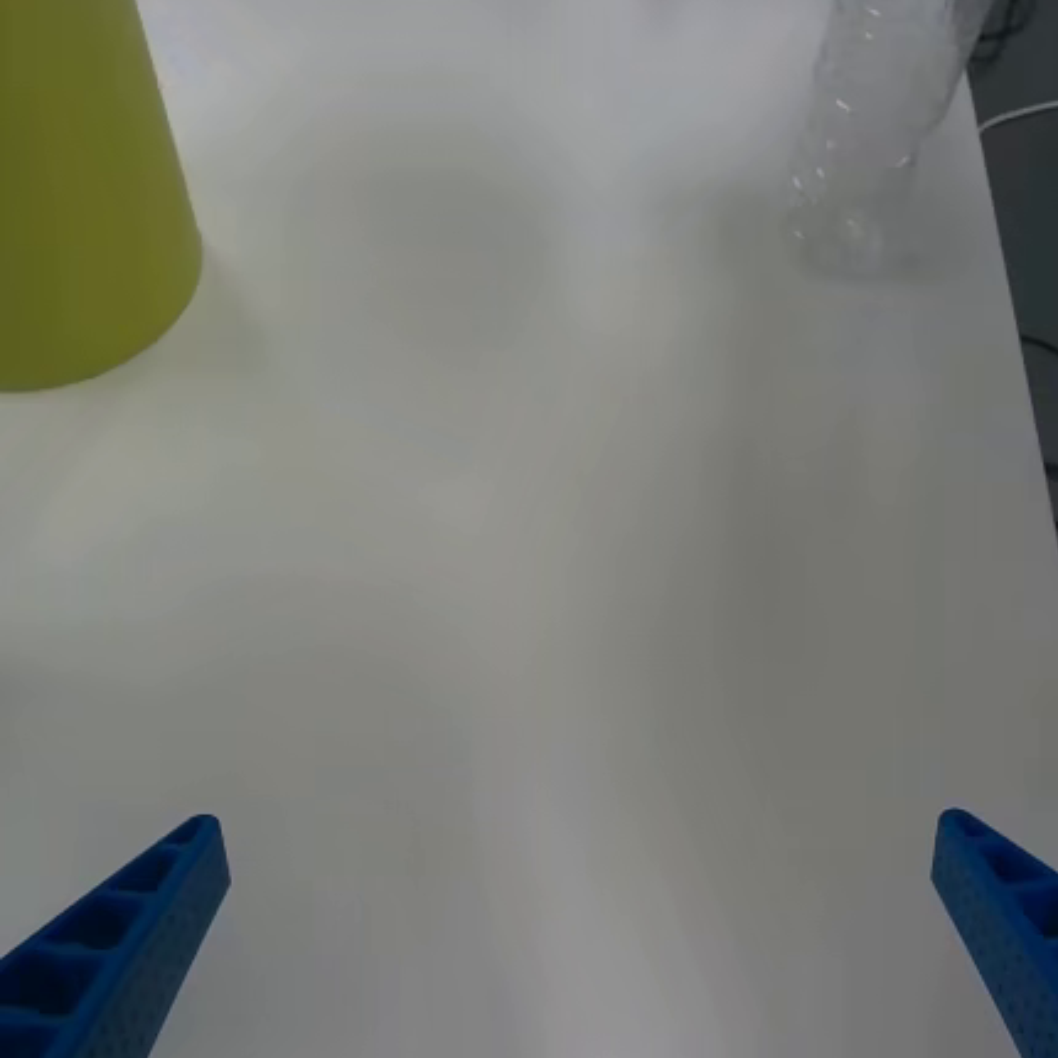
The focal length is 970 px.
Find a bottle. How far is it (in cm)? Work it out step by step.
Location: (894, 72)
Opposite edges: (830, 17), (967, 64)
Size in pixels = √((967 - 830)² + (64 - 17)²) = 145 px
Real size ≈ 6.4 cm
Distance = focal length × real size / size in pixels = 970 × 6.4 / 145 = 42.8 cm
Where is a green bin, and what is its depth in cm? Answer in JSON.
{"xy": [60, 121], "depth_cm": 37.0}
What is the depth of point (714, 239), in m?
0.53
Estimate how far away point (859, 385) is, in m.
0.48
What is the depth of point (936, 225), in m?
0.54
